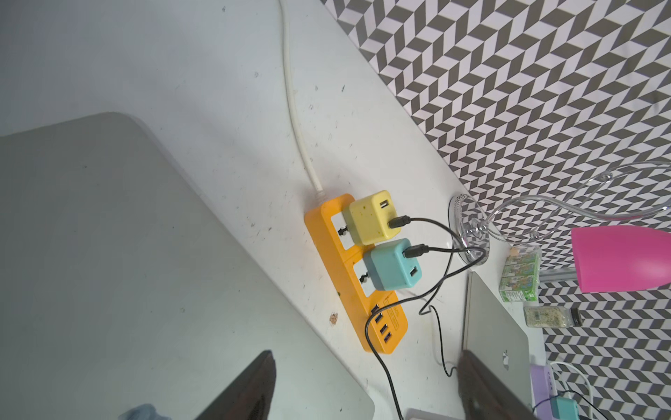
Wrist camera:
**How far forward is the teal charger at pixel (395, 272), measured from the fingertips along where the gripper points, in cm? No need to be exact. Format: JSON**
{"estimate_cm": 12}

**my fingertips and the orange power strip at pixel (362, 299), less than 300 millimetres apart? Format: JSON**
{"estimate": true}

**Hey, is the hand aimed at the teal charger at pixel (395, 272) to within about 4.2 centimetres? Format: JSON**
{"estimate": false}

